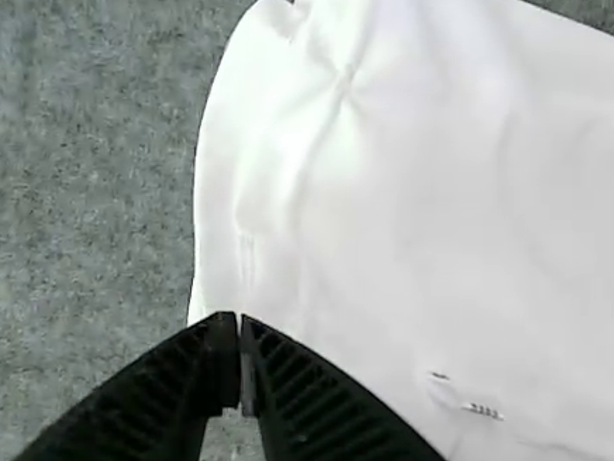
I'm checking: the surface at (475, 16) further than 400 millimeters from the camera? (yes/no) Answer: No.
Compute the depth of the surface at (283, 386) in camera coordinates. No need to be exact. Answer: 107 millimeters.
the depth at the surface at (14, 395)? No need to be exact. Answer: 215 millimeters.
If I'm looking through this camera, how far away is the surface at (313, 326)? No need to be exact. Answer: 209 millimeters.
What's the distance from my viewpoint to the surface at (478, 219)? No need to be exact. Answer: 213 millimeters.
